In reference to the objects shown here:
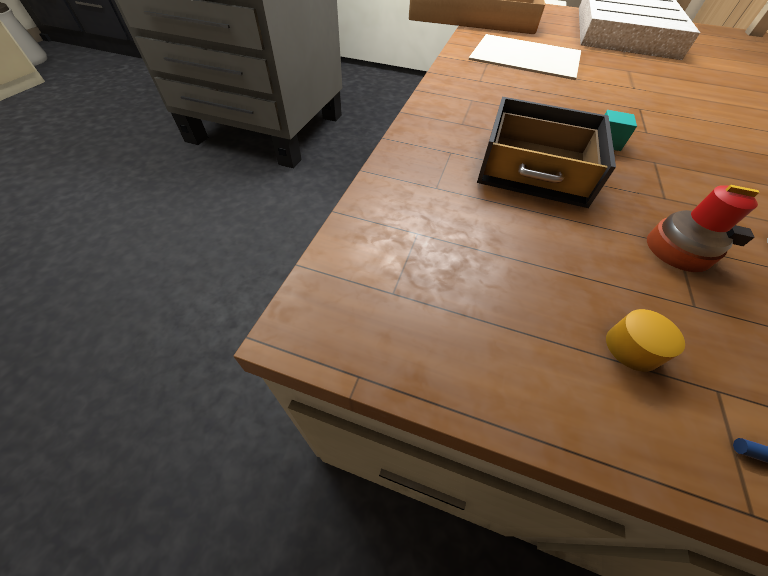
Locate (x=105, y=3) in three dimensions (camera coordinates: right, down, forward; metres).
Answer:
(-2.138, -2.184, 2.517)

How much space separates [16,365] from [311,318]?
140.0 centimetres

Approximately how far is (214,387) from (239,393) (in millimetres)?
93

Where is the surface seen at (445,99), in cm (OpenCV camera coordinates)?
(16.9, -51.9, 90.3)

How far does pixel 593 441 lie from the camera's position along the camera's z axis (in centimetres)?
38.3

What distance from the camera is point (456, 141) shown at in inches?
30.42

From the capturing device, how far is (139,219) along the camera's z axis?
5.327ft

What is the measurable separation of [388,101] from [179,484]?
8.449ft

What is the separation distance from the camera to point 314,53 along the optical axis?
175.7 centimetres

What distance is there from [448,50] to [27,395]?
184.4cm

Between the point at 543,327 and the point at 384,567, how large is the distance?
2.688 feet

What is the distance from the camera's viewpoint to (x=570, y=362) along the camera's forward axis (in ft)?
1.451

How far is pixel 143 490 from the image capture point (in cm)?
95.1

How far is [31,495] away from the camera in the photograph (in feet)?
3.067

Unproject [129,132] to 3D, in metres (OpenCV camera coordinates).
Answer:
(-1.628, -0.994, 2.097)

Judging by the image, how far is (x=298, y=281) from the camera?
509mm

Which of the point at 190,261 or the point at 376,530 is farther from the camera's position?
the point at 190,261

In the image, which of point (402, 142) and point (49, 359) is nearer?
point (402, 142)

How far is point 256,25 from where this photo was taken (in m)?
1.373

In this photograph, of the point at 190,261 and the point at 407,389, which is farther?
the point at 190,261

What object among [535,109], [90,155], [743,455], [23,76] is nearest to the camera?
[743,455]

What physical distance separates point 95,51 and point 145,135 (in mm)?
1677

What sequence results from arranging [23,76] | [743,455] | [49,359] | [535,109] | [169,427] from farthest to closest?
[23,76], [49,359], [169,427], [535,109], [743,455]
